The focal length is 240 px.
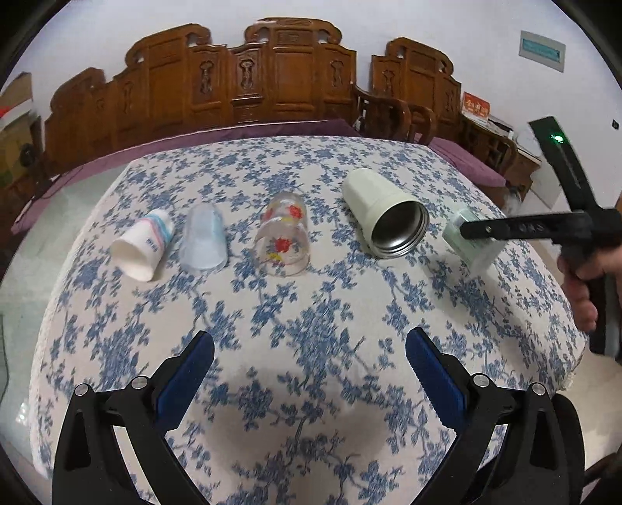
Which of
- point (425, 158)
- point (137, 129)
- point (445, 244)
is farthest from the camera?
point (137, 129)

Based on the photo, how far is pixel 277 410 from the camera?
0.183 meters

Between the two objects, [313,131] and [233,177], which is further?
[313,131]

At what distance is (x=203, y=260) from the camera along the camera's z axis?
0.271m

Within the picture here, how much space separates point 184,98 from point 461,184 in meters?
1.331

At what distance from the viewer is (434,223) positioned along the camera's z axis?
38.9 centimetres

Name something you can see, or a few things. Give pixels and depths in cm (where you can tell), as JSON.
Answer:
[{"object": "cream metal-lined cup", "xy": [382, 212], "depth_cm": 26.2}, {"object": "clear bluish cup", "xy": [204, 241]}, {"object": "blue-flowered tablecloth", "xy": [311, 311], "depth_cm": 25.6}, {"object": "white paper cup", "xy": [144, 245], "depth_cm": 23.6}]

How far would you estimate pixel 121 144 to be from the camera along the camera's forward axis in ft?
3.071

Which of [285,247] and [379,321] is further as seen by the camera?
[285,247]

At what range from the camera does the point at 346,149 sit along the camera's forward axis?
1.912 feet

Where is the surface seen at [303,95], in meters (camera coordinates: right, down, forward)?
(-0.041, -0.908, 1.054)

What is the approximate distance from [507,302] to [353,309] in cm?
26.0

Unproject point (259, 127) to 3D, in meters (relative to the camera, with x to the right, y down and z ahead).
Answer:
(-0.253, -0.677, 1.026)

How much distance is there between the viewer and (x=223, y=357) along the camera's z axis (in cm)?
21.2

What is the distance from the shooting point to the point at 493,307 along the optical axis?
271mm

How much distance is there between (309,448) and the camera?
0.523 feet

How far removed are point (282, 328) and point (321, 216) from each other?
0.198 meters

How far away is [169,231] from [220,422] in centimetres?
25.3
